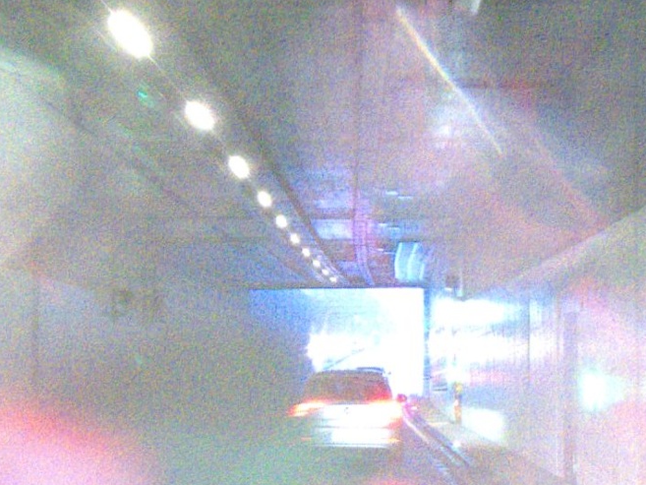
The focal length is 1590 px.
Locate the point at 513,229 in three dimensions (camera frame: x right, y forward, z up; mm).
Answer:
(3483, 29131, 222)

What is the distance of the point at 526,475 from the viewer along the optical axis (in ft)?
73.7

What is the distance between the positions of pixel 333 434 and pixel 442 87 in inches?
204

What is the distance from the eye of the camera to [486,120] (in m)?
24.2

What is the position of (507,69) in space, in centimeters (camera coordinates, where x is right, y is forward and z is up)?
(231, 2001, 204)

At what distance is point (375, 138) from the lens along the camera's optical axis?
82.3 feet

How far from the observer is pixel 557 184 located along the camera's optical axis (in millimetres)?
23079

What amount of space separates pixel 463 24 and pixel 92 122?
8644 millimetres

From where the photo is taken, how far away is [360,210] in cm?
3627

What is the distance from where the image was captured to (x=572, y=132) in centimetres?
2147

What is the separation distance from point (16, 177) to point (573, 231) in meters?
12.3

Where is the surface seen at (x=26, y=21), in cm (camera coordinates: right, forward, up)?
(-321, 1730, 227)

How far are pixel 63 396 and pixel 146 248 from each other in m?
12.3

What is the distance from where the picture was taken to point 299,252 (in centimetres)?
5165

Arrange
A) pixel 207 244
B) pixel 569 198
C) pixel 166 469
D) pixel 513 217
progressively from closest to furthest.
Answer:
pixel 569 198
pixel 166 469
pixel 513 217
pixel 207 244

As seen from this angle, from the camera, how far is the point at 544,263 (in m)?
24.8

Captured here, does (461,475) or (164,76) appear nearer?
(164,76)

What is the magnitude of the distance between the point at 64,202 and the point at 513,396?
10.7m

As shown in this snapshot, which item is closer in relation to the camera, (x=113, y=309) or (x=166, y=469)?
(x=166, y=469)

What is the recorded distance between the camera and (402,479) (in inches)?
840

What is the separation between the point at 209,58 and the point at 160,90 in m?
2.12

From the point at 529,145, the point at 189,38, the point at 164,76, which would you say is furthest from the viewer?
the point at 529,145

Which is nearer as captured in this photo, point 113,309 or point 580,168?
point 580,168
